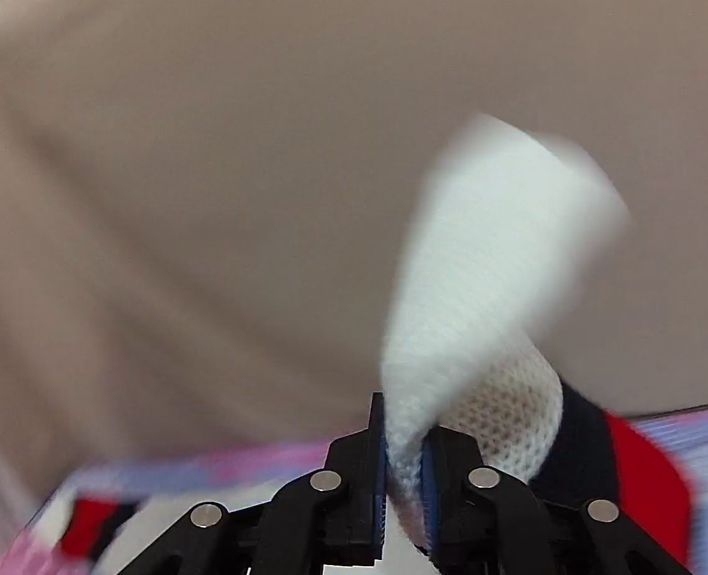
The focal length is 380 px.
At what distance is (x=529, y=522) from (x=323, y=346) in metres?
0.299

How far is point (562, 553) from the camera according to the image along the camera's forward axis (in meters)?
0.058

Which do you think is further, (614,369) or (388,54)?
(614,369)

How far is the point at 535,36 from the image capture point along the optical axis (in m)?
0.176

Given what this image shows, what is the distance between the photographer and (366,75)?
0.724 ft

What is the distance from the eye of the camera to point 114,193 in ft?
1.081

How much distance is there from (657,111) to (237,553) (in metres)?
0.293

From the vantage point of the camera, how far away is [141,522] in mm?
395

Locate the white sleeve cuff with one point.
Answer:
(485, 278)

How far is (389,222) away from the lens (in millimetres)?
267

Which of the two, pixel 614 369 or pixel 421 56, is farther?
pixel 614 369

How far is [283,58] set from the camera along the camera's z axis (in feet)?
0.752

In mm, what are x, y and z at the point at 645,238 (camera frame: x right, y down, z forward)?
(198, -38, 208)

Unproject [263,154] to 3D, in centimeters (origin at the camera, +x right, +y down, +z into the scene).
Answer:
(-6.8, -9.8, 26.8)

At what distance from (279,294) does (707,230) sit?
1.137ft

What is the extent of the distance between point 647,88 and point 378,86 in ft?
0.572

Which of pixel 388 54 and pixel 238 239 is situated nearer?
pixel 388 54

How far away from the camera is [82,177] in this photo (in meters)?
0.334
